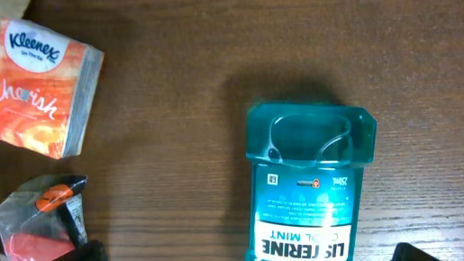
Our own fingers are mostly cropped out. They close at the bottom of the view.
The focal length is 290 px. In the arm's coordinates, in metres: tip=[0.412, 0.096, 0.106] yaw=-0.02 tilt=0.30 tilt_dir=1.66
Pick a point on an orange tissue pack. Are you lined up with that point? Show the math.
Orange tissue pack: pixel (47, 68)
Going straight down, the gripper lands at: (253, 190)
Gap right in the image ≈ -0.121 m
Gap up in the image ≈ 0.073 m
Image right, in the arm's axes = (cos(yaw), sin(yaw)) = (cos(-0.02), sin(-0.02)) = (1.000, -0.020)
Image up, in the arm's axes = (-sin(yaw), cos(yaw)) = (0.020, 1.000)
Move = gap right * image right + gap up * image up = -0.121 * (1.000, -0.020) + 0.073 * (0.020, 1.000) = (-0.120, 0.075) m
Goal = tip + move = (0.412, 0.096) + (-0.120, 0.075) = (0.292, 0.171) m
Distance to move = sqrt((-0.120)^2 + 0.075^2) = 0.142 m
Lined up (within 0.02 m)? 0.142 >= 0.02, so no
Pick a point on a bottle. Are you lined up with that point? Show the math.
Bottle: pixel (309, 140)
Going straight down, the gripper lands at: (253, 190)
Gap right in the image ≈ 0.031 m
Gap up in the image ≈ 0.032 m
Image right, in the arm's axes = (cos(yaw), sin(yaw)) = (cos(-0.02), sin(-0.02)) = (1.000, -0.020)
Image up, in the arm's axes = (-sin(yaw), cos(yaw)) = (0.020, 1.000)
Move = gap right * image right + gap up * image up = 0.031 * (1.000, -0.020) + 0.032 * (0.020, 1.000) = (0.032, 0.031) m
Goal = tip + move = (0.412, 0.096) + (0.032, 0.031) = (0.444, 0.127) m
Distance to move = sqrt(0.032^2 + 0.031^2) = 0.045 m
Lined up (within 0.02 m)? 0.045 >= 0.02, so no
